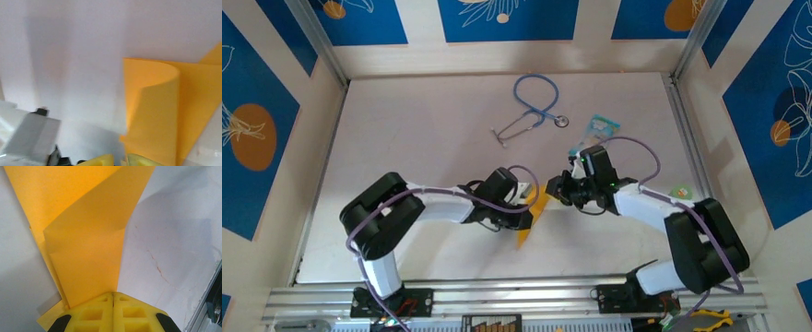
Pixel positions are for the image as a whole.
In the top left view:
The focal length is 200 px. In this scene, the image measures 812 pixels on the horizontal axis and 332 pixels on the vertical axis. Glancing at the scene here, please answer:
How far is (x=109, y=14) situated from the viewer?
0.167 metres

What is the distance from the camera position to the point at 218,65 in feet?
0.340

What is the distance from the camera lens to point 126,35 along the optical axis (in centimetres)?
15.5

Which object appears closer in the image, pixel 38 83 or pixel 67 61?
pixel 67 61

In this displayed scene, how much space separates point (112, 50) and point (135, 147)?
3.42 inches

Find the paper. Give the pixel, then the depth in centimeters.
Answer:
[178,109], 12.7 centimeters

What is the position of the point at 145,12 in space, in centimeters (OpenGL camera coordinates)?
(2.4, 4.9, -13.7)

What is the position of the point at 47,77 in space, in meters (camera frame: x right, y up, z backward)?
(-0.100, 0.008, -0.310)

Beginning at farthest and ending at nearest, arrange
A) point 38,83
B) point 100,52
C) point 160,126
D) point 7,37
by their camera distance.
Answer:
1. point 7,37
2. point 38,83
3. point 100,52
4. point 160,126

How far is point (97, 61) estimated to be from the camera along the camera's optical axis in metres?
0.193

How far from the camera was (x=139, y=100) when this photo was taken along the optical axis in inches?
6.06

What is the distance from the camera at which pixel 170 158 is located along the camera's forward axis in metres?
0.138

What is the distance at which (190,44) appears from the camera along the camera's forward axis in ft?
0.377

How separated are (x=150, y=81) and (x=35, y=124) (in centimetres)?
8.3

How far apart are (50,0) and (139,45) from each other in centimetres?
16.0

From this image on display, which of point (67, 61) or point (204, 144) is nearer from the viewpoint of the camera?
point (204, 144)

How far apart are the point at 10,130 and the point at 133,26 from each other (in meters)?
0.112

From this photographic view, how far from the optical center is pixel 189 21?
11.3 centimetres
